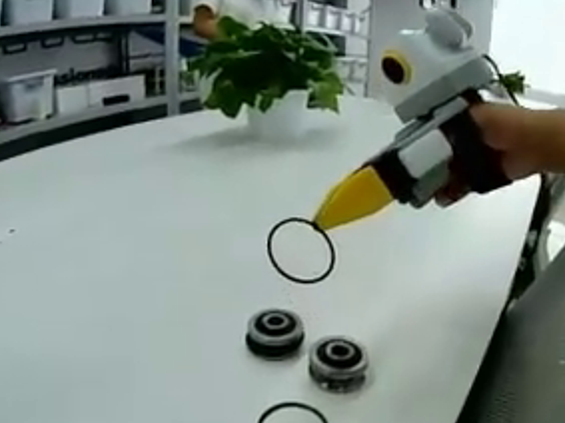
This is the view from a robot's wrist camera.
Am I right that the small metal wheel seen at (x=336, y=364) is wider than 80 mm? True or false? False
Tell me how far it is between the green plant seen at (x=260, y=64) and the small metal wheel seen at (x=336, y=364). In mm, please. 781 mm
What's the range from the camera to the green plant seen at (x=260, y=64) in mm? 844 mm
